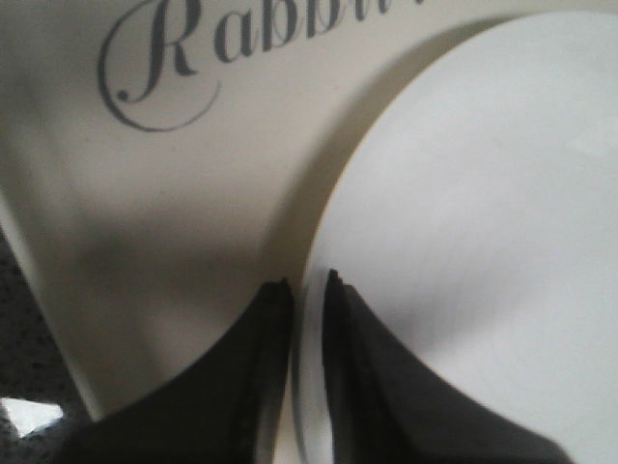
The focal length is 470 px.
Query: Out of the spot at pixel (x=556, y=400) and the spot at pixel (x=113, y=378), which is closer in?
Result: The spot at pixel (x=113, y=378)
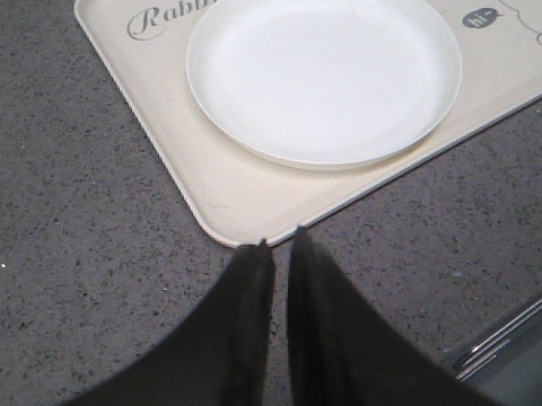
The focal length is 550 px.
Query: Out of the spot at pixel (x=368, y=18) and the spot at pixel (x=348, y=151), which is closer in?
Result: The spot at pixel (x=348, y=151)
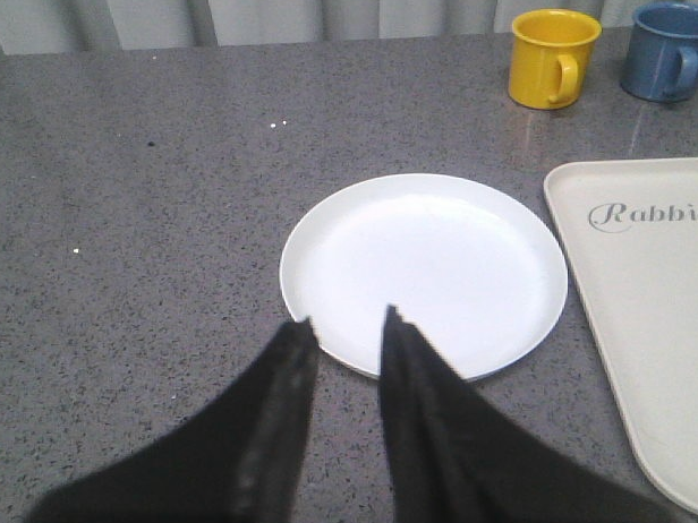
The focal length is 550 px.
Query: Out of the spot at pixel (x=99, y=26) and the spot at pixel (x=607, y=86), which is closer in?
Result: The spot at pixel (x=607, y=86)
